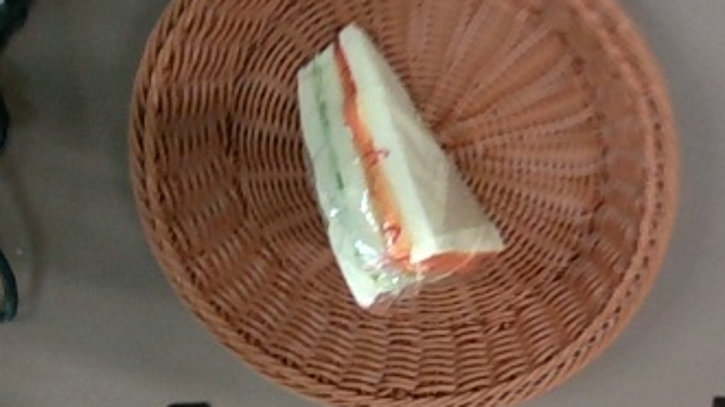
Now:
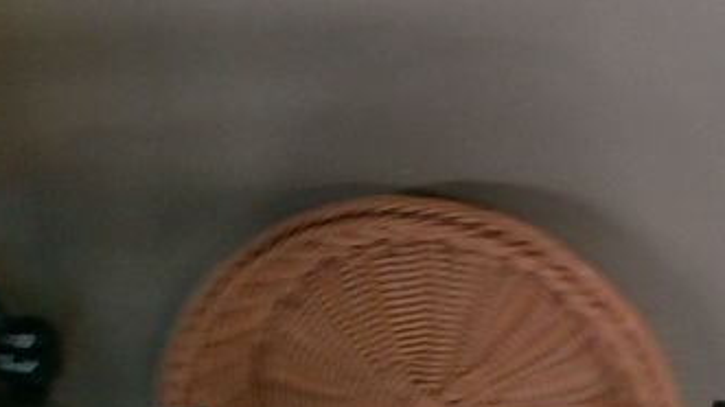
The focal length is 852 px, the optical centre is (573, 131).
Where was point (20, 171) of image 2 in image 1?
out of view
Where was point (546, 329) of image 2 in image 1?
[555, 94]
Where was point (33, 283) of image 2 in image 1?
out of view
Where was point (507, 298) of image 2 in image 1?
[525, 53]
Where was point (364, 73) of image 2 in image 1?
out of view
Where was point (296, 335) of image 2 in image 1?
[297, 40]
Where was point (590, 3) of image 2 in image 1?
out of view
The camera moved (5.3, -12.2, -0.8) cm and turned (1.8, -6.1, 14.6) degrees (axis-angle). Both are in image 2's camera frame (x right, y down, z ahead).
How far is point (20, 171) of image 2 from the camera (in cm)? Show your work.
In image 1: out of view, so can't triangulate
Depth: about 50.6 cm
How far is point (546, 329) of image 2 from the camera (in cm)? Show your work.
In image 1: (555, 94)
Lens distortion: small
Corrected for the turn = (555, 94) rotated by (-1.8, 6.1, -14.6) degrees = (640, 115)
Disparity in y = 115 - 329 = -214 px
Pixels from centre = 115 - 131 = -16 px
Depth = (focal length * move down - pixels from centre * move ahead) / disparity = (852 * (-12.2) - (-16) * (-0.8)) / (-214) = (-10394.4 - 12.8) / (-214) = -10407.2 / (-214) = 48.6 cm
